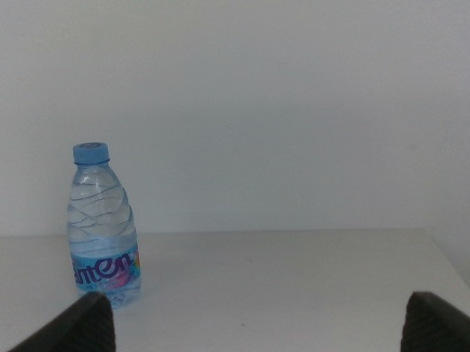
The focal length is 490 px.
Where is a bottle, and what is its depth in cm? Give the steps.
Location: (100, 229)
Edge pixels: (85, 143), (114, 307)
Apparent size = √((114 − 85)² + (307 − 143)²) = 167 px
Actual size ≈ 16.5 cm
Depth = focal length × actual size ÷ apparent size = 490 × 16.5 ÷ 167 = 48.4 cm
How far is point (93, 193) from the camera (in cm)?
45.9
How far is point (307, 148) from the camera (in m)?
0.622
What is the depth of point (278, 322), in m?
0.457
